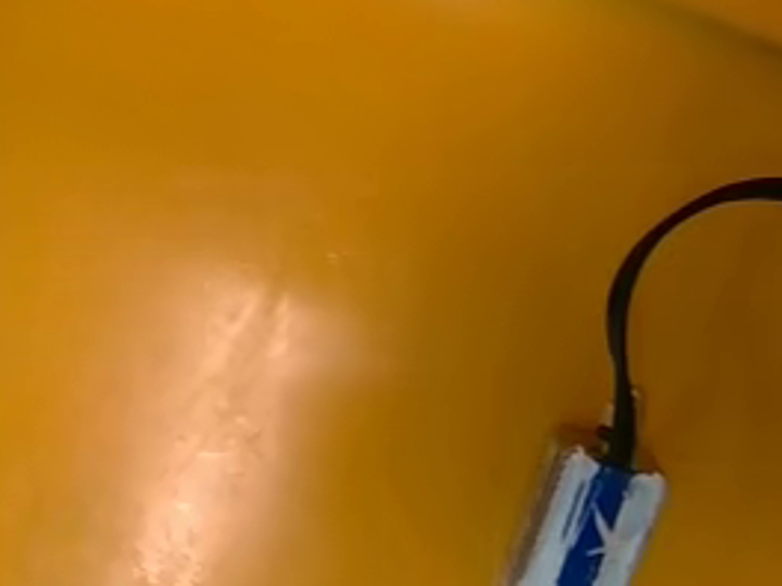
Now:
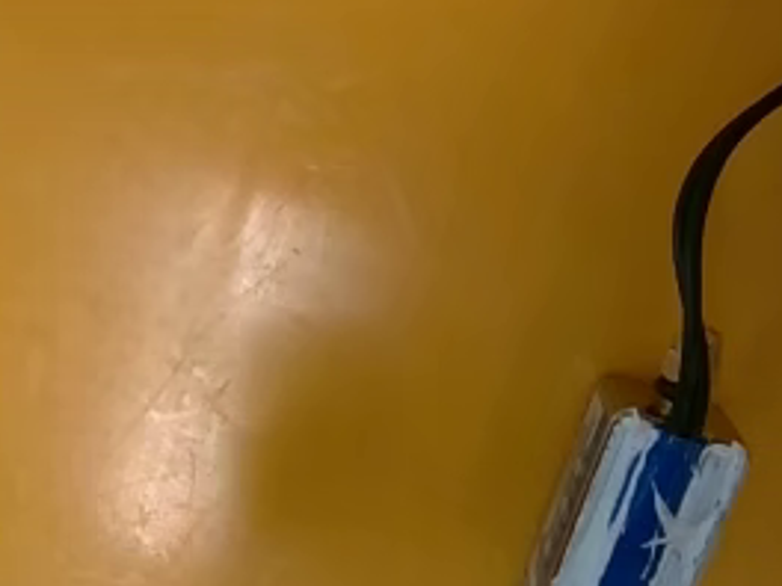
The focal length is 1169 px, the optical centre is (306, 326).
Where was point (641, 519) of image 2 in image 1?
[586, 533]
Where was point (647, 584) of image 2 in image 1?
[591, 585]
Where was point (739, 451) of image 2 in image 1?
[659, 479]
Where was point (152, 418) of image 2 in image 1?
[202, 457]
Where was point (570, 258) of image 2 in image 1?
[531, 332]
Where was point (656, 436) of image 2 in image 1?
[596, 468]
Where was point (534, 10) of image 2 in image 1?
[503, 145]
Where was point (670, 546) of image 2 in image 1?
[609, 554]
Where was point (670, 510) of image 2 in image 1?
[608, 526]
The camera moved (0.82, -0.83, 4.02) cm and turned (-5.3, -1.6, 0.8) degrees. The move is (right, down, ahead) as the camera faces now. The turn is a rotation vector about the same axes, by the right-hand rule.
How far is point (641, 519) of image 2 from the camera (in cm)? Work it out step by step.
Same point in image 1: (586, 533)
Lens distortion: small
With the camera's turn undone = (586, 533) rotated by (5.3, 1.6, -0.8) degrees = (619, 420)
Shift in y = 420 - 519 = -99 px
Pixels from centre = 420 - 326 = 94 px
Depth = (focal length * move down - pixels from centre * move ahead) / shift = (1169 * (-0.83) - 94 * 4.02) / (-99) = (-970.27 - 377.88) / (-99) = -1348.15 / (-99) = 13.6 cm
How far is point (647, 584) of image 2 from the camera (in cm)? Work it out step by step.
Same point in image 1: (591, 585)
Lens distortion: small
With the camera's turn undone = (591, 585) rotated by (5.3, 1.6, -0.8) degrees = (624, 471)
Shift in y = 471 - 584 = -113 px
Pixels from centre = 471 - 326 = 145 px
Depth = (focal length * move down - pixels from centre * move ahead) / shift = (1169 * (-0.83) - 145 * 4.02) / (-113) = (-970.27 - 582.9) / (-113) = -1553.17 / (-113) = 13.7 cm
